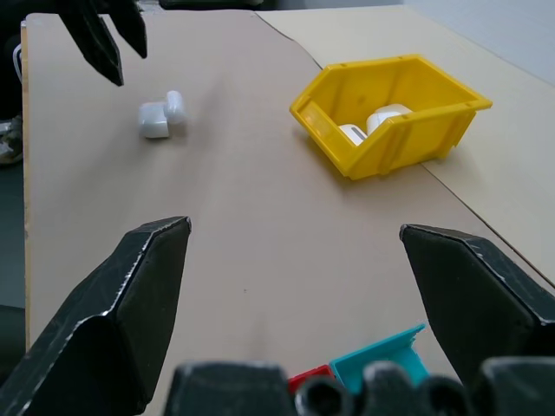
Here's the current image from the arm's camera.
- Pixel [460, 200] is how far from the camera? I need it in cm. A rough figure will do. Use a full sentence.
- The range from the camera to pixel [460, 200] is 35 cm.
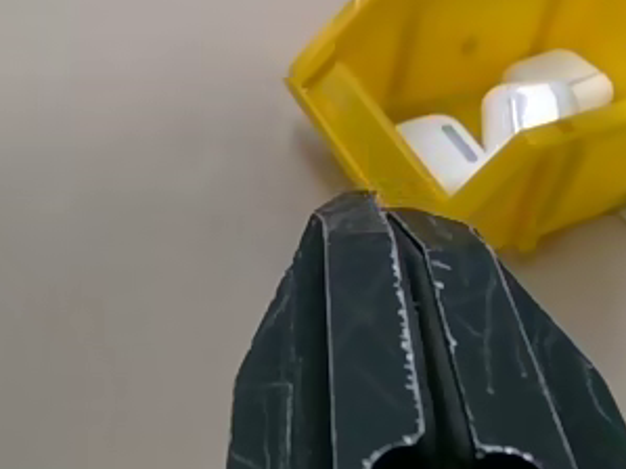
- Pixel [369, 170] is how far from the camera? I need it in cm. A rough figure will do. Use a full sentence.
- The range from the camera to pixel [369, 170] is 33 cm.
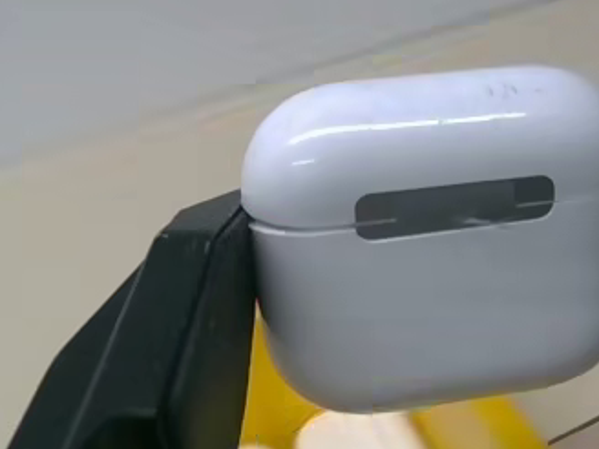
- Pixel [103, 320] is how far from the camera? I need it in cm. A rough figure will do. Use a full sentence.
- The range from the camera to pixel [103, 320] is 7 cm.
